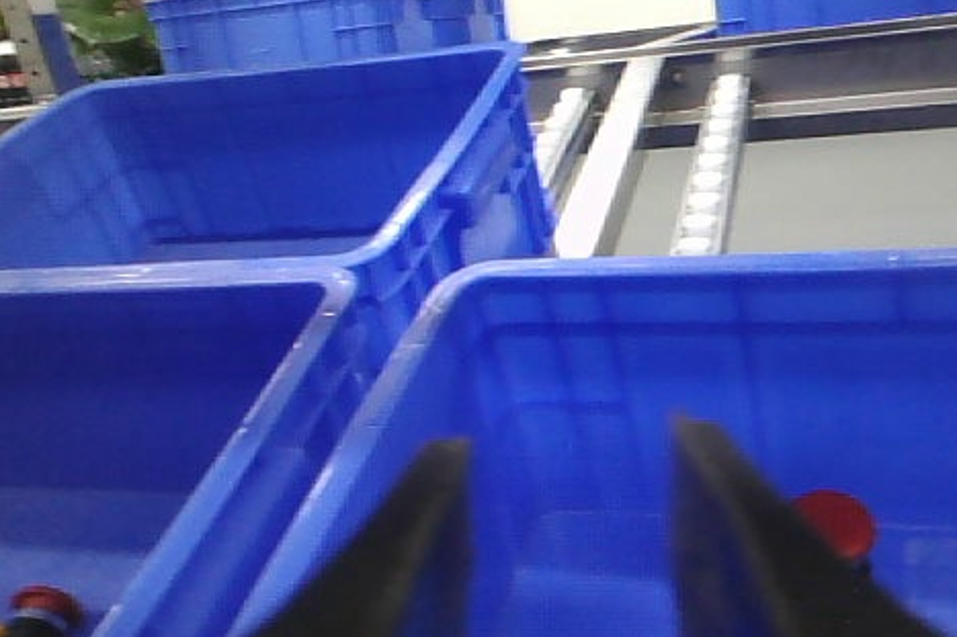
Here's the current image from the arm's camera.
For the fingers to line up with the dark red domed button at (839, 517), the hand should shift 11.9 centimetres right.
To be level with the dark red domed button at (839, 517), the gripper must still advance 26.5 centimetres.
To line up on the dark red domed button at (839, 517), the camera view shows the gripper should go down.
